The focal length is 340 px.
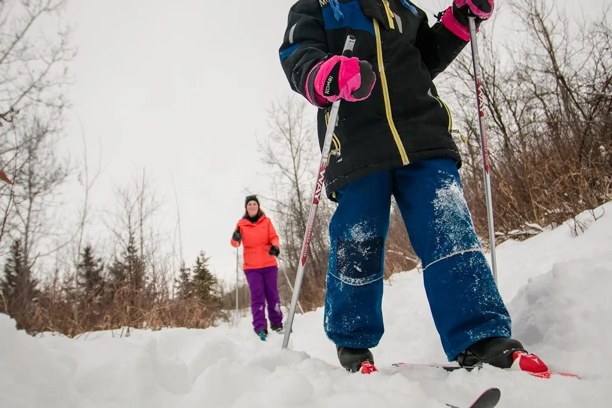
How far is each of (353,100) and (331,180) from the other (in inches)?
16.0

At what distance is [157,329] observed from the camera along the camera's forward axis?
14.4 ft

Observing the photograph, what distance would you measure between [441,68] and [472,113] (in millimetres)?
8648

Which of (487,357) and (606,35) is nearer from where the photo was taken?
(487,357)

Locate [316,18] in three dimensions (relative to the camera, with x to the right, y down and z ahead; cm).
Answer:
(5, -89, 163)

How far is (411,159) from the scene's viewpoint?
4.64 feet

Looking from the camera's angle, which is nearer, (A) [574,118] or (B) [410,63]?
(B) [410,63]

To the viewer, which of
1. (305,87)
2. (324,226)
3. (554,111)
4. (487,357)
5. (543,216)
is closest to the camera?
(487,357)

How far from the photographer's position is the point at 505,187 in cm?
472

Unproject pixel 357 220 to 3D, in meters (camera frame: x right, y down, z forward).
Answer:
(0.23, 0.07, 1.51)

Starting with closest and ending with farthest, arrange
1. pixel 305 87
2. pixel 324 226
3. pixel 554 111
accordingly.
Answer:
1. pixel 305 87
2. pixel 554 111
3. pixel 324 226

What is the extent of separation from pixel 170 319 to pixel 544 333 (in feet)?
15.8

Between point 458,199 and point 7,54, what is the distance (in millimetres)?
7258

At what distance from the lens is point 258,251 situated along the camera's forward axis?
5329mm

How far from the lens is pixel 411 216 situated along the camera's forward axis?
1485mm

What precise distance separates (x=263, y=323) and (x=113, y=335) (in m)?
2.01

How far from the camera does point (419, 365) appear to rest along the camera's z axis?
4.76 ft

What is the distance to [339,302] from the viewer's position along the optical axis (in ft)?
5.01

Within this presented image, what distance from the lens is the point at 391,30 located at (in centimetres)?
160

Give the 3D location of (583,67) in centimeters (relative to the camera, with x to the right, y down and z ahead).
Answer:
(485, -238, 597)

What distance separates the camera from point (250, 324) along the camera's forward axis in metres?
9.67

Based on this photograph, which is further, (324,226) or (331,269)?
(324,226)

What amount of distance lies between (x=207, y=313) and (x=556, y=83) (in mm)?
8228
